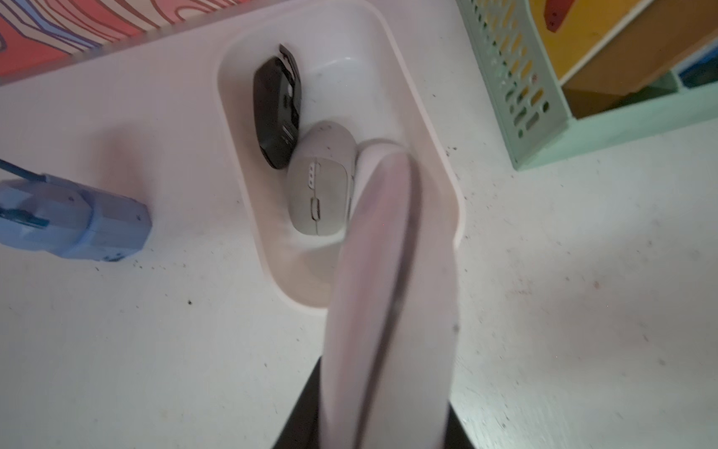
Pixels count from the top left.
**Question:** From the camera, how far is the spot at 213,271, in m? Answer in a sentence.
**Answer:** In this image, the depth of the spot at 213,271 is roughly 0.290 m.

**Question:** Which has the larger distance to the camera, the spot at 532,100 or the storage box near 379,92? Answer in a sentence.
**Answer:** Between the storage box near 379,92 and the spot at 532,100, the one that lies farther from the camera is the storage box near 379,92.

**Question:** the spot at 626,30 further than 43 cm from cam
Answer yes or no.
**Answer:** no

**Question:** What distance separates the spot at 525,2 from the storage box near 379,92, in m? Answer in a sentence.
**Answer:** Going straight from the spot at 525,2 to the storage box near 379,92 covers 0.143 m.

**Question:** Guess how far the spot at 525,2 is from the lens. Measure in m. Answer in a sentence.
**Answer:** Measured from the camera, the spot at 525,2 is 0.205 m away.

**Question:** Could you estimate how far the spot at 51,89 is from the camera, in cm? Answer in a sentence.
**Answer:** From the lens, the spot at 51,89 is about 34.5 cm away.

